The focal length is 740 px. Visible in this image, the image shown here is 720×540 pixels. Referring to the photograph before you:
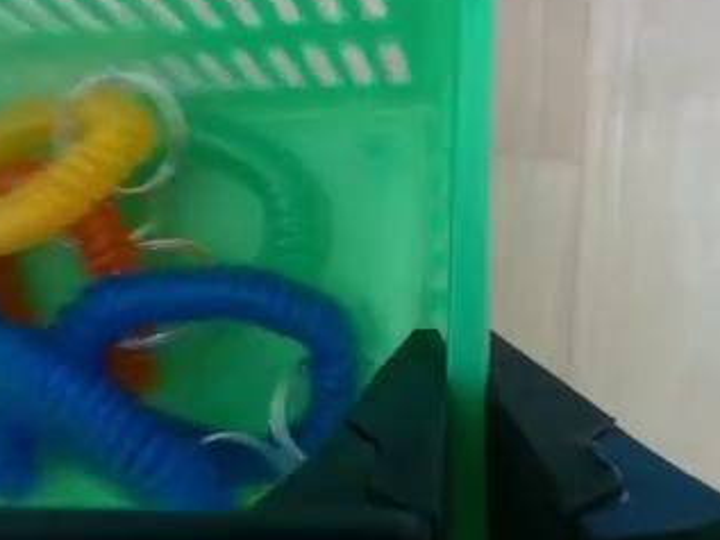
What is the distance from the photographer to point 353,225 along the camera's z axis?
16.4cm

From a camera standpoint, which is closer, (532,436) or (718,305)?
(532,436)

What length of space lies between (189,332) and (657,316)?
0.105 meters

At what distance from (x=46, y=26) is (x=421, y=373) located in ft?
0.323

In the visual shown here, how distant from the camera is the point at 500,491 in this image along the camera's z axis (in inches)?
3.16

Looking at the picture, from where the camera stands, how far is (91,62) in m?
0.149

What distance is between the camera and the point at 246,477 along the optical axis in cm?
14.8

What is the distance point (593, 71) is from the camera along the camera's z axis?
0.167 meters

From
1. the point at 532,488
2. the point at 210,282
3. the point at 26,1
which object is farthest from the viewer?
the point at 210,282

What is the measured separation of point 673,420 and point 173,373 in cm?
11.2

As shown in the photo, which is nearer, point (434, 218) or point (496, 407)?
point (496, 407)

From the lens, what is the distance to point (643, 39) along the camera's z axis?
16.6 cm

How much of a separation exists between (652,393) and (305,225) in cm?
8.6

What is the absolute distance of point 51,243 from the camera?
16.9cm

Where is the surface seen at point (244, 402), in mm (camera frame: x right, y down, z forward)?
(-25, 29, 165)

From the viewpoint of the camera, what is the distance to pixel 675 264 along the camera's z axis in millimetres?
165

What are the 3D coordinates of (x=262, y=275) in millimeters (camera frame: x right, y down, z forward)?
(-20, 1, 151)

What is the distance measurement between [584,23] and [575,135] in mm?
26

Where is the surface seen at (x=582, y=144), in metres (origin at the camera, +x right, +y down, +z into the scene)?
(0.051, -0.029, 0.166)

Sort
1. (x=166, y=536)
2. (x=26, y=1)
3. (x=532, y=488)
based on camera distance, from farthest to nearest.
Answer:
(x=26, y=1) → (x=532, y=488) → (x=166, y=536)

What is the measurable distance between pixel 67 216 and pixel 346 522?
4.83 inches

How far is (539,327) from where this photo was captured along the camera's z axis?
16.5 cm

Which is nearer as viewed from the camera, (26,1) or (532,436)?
(532,436)
